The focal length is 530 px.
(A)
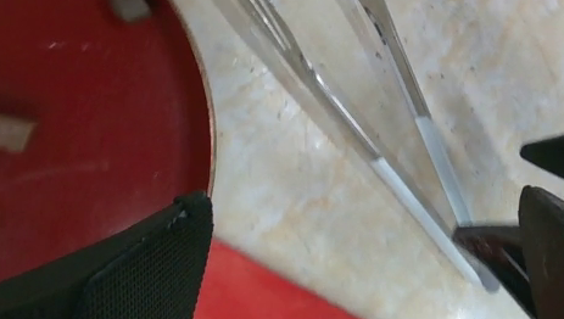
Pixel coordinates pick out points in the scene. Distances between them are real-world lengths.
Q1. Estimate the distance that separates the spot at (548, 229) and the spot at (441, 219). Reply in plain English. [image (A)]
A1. Straight-line distance, the spot at (548, 229) to the spot at (441, 219): 0.282 meters.

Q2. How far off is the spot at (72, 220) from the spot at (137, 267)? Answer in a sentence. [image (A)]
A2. The spot at (137, 267) and the spot at (72, 220) sit about 0.225 meters from each other.

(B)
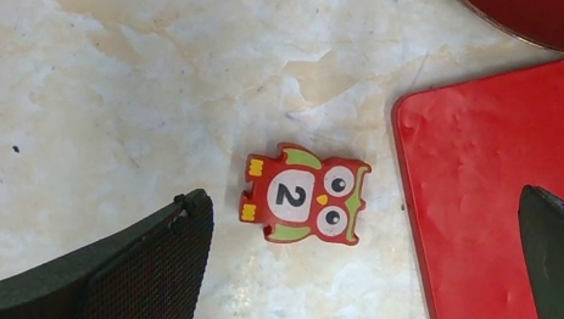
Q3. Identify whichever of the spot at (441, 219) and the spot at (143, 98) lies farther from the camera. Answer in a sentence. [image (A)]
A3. Between the spot at (143, 98) and the spot at (441, 219), the one that lies farther from the camera is the spot at (441, 219).

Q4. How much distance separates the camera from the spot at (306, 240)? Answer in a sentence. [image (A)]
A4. The spot at (306, 240) has a depth from the camera of 0.358 meters.

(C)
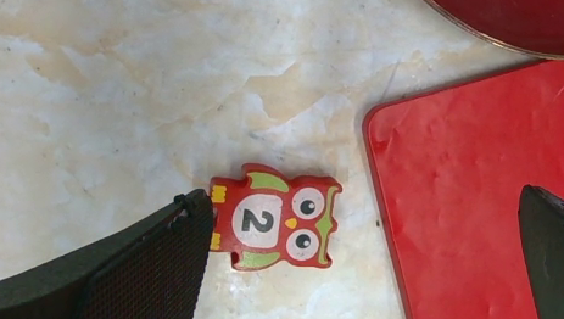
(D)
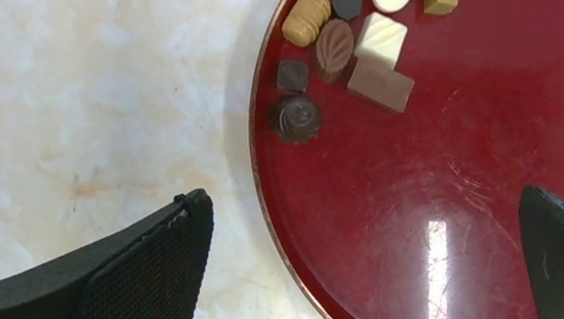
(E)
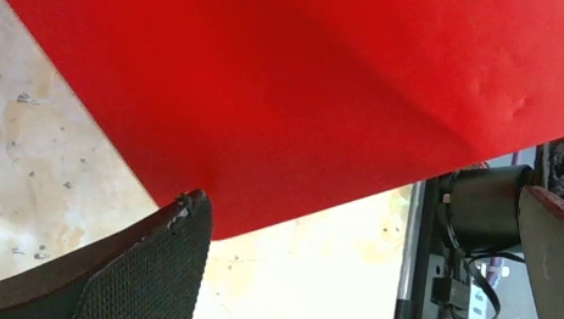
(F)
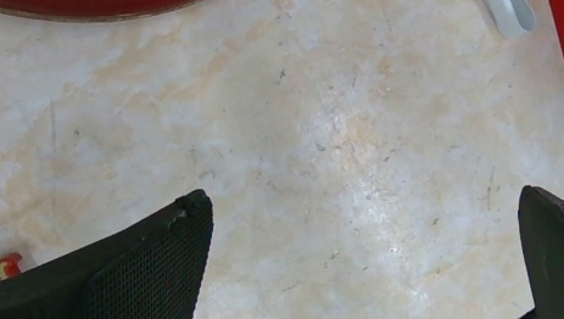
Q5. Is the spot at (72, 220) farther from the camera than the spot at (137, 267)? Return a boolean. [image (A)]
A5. true

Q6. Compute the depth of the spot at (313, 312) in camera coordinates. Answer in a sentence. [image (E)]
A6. The spot at (313, 312) sits 0.285 meters from the camera.

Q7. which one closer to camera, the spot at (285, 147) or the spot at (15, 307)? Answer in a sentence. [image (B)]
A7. Comparing how far the spot at (285, 147) and the spot at (15, 307) are from the camera, the nearer is the spot at (15, 307).

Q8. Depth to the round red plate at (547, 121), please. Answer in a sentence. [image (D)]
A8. The depth at the round red plate at (547, 121) is 0.326 meters.

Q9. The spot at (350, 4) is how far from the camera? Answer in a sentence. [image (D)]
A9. From the lens, the spot at (350, 4) is about 0.305 meters away.

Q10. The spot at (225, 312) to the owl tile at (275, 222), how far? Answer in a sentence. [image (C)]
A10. Measured in 3D, the distance from the spot at (225, 312) to the owl tile at (275, 222) is 0.065 meters.

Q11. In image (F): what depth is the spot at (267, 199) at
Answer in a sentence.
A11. The depth at the spot at (267, 199) is 0.333 meters.

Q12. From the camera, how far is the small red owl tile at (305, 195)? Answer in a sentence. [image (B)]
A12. Seen from the camera, the small red owl tile at (305, 195) lies at a depth of 0.298 meters.

